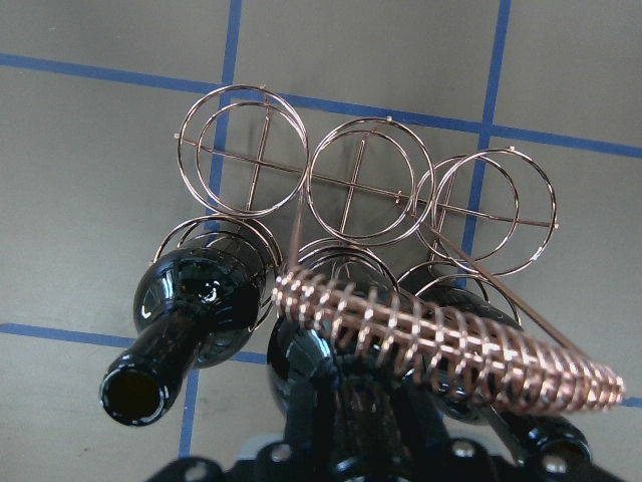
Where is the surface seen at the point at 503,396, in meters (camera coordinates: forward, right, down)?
(0.111, 0.042, 0.038)

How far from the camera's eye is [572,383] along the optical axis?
11.0 cm

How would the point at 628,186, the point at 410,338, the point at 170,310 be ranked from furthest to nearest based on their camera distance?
the point at 628,186
the point at 170,310
the point at 410,338

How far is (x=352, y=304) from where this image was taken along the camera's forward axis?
0.356ft

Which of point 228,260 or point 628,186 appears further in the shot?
point 628,186

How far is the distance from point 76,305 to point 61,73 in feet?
0.678

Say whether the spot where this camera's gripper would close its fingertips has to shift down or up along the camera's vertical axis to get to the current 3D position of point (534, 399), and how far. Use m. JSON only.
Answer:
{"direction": "up", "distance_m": 0.022}

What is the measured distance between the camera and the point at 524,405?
110mm

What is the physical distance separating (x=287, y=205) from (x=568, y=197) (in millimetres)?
261

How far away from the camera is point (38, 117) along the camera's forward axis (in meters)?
0.406

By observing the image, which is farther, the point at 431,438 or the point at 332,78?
the point at 332,78

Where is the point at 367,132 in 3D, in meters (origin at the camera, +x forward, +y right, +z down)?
(0.413, 0.036, -0.094)

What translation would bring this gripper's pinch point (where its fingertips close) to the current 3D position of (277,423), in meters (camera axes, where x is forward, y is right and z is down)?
(0.283, -0.058, 0.117)

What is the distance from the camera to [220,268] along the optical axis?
0.834 ft

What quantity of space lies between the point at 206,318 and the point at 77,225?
0.254 metres

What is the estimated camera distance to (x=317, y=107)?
1.358ft

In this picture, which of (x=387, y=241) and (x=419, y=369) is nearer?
(x=419, y=369)

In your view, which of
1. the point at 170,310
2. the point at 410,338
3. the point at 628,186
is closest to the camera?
the point at 410,338

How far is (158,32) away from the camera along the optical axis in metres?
0.402

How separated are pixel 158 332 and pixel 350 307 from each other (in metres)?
0.119

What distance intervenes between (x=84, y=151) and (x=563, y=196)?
43.6 cm

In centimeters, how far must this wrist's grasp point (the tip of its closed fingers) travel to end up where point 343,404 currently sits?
2.6

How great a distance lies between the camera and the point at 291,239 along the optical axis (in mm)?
419

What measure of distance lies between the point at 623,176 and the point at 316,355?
0.394 meters

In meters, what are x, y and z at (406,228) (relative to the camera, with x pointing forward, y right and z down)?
(0.427, 0.074, -0.009)

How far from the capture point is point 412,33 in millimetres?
410

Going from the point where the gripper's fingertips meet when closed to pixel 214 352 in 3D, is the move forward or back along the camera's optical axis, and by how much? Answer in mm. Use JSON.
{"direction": "forward", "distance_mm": 97}
